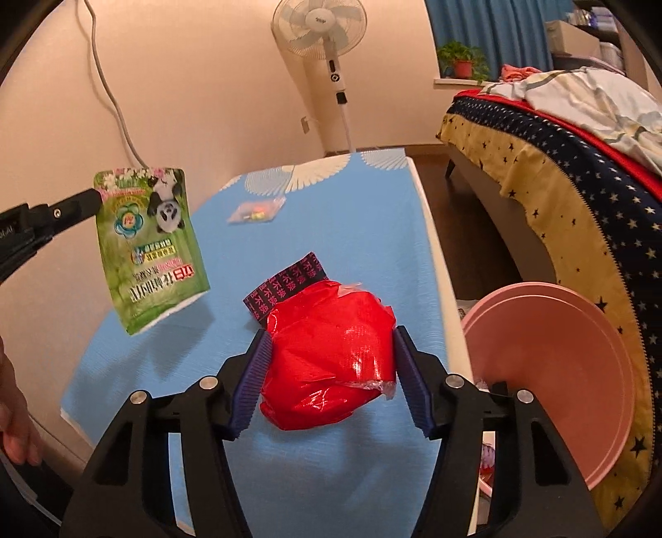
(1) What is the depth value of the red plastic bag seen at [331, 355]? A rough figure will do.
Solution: 10 centimetres
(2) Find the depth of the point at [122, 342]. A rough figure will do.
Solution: 25 centimetres
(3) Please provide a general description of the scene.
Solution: The photo shows a bedroom with a table covered by a blue cloth, on which a glossy red package sits between the two dark jaws of a gripper. Another gripper at the left holds a green pouch with a panda picture on it. A white fan stands in the background, and a bed with star-patterned bedding and a pink tub are on the right.
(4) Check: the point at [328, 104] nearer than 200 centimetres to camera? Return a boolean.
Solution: true
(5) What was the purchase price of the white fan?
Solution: The price of the fan cannot be determined from the photo.
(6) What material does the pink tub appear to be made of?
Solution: The pink tub appears to be made of plastic.
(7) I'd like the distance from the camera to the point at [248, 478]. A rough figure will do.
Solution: 13 centimetres
